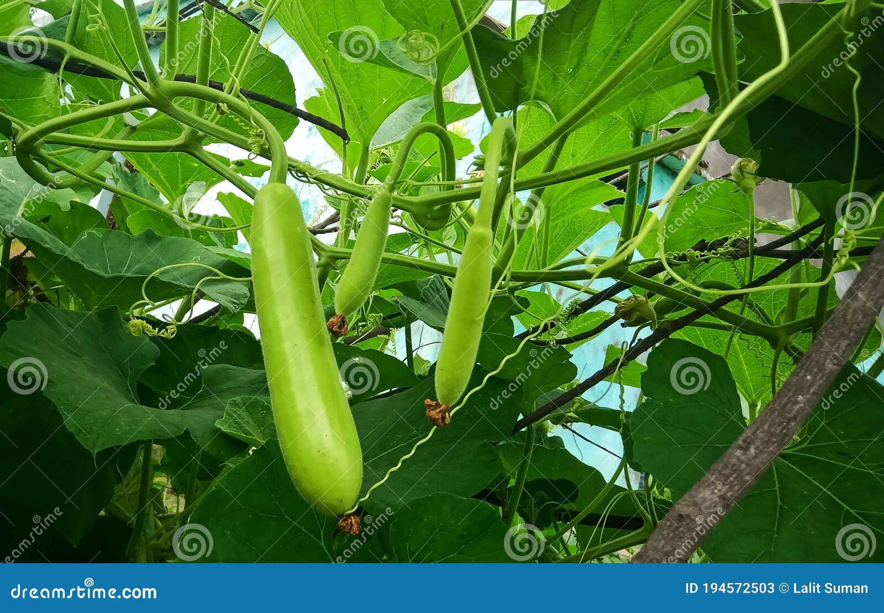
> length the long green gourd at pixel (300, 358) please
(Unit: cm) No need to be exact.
Approximately 32 centimetres.
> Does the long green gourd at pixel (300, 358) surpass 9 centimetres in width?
No.
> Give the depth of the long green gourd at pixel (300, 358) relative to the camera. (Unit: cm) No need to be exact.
Approximately 94 centimetres.
